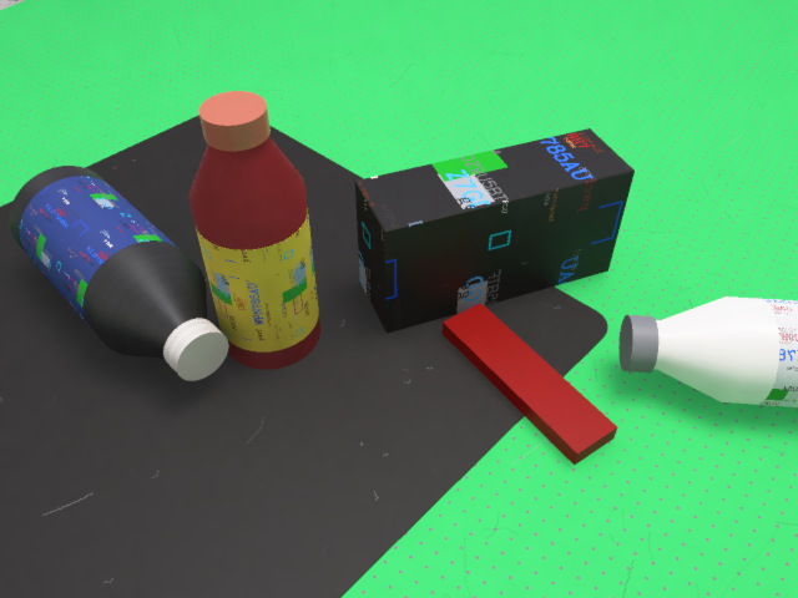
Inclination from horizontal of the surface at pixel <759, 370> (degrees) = 63
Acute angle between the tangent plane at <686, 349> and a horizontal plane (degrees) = 52
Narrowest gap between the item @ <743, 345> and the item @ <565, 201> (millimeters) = 61
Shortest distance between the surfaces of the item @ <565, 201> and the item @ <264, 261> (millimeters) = 34
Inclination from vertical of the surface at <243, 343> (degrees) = 1
